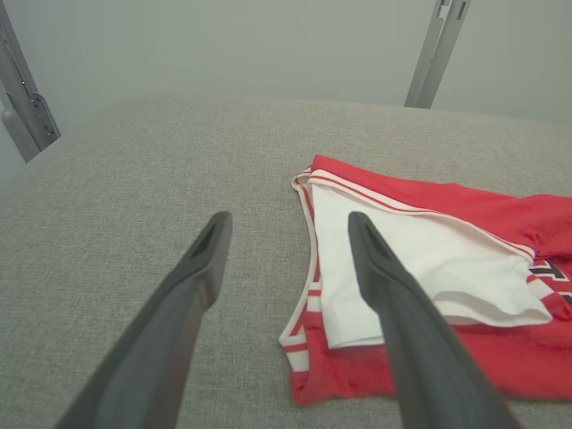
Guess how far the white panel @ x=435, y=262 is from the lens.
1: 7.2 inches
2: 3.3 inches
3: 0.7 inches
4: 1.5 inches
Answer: 1
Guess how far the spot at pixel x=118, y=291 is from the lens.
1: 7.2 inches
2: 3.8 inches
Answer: 1
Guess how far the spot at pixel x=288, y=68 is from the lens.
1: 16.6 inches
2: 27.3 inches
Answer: 2
